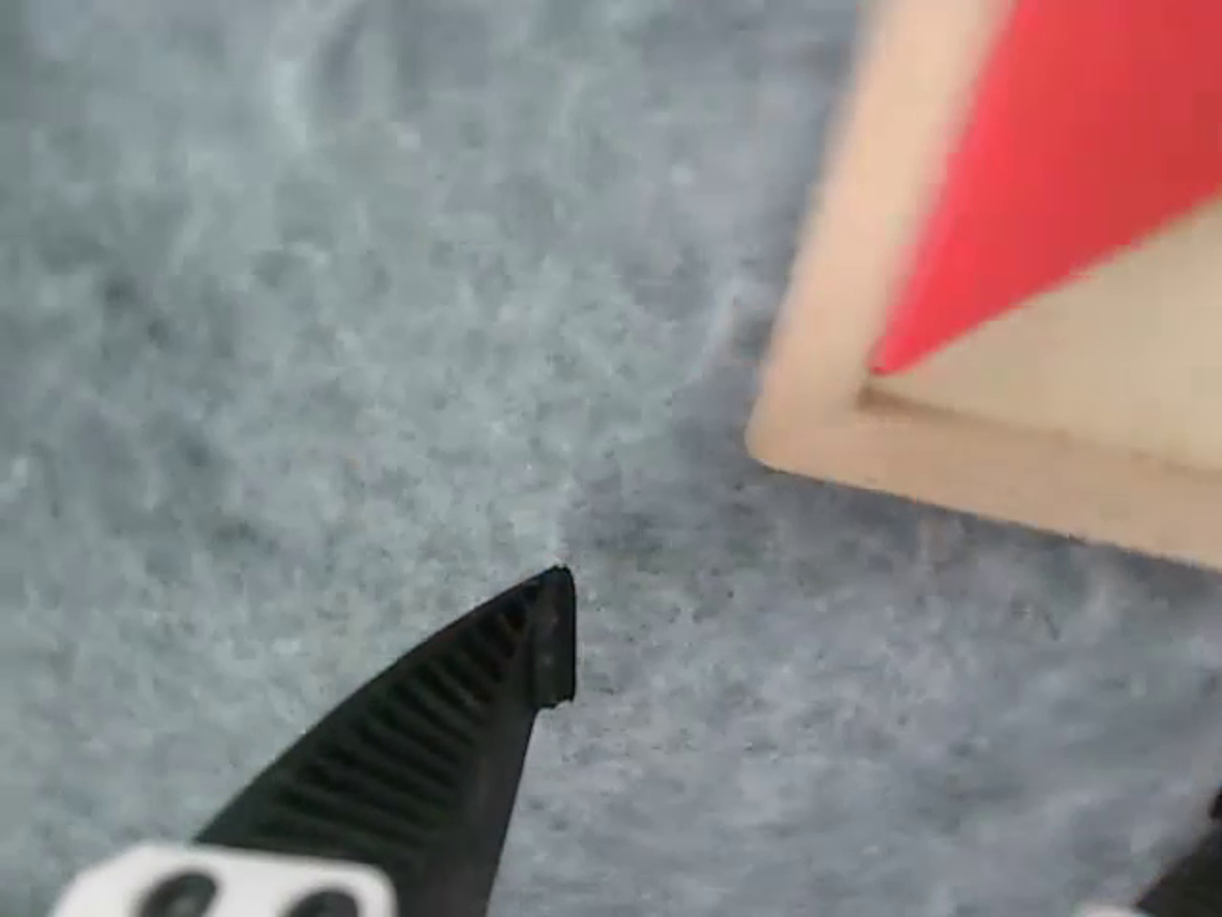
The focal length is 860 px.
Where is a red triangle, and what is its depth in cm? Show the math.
Pixel: (1093, 138)
Edge pixels: (956, 150), (1154, 226)
Apparent size = √((1154 − 956)² + (226 − 150)²) = 212 px
Physical size ≈ 2.5 cm
Distance = focal length × physical size / apparent size = 860 × 2.5 / 212 = 10.1 cm
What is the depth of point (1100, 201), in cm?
9.6
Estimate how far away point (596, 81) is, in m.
0.097
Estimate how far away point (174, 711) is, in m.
0.144
